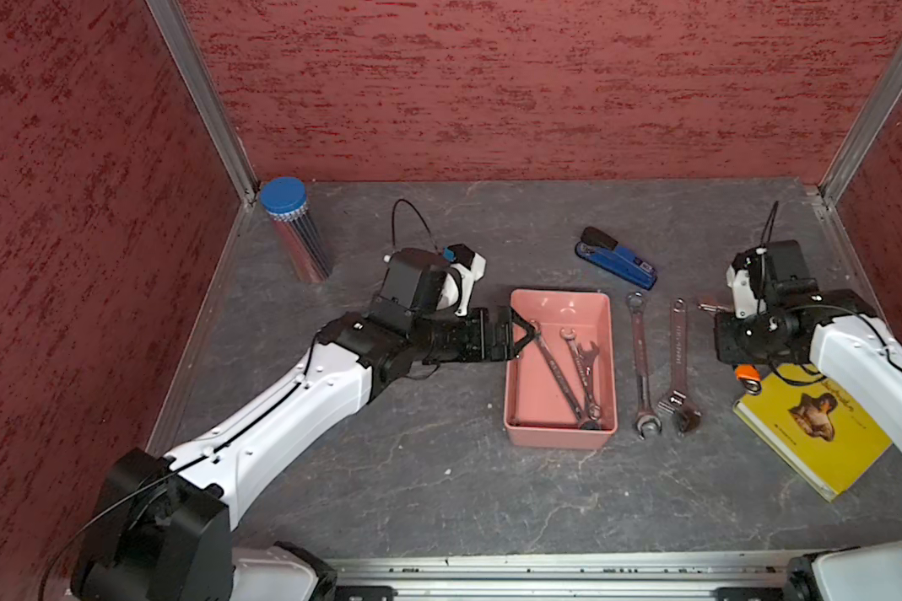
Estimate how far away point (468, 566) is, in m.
0.82
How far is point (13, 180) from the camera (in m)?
0.69
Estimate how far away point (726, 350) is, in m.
0.79
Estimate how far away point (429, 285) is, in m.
0.66
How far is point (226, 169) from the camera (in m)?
1.20
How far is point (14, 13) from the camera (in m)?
0.69
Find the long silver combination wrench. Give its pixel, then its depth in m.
(643, 413), 0.950 m
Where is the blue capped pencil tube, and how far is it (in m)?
(286, 200), 0.935 m
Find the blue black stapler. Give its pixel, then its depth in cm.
(596, 246), 110.7 cm
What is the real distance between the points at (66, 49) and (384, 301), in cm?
53.5
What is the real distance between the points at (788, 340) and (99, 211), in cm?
88.3
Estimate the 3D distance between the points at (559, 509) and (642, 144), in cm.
69.2
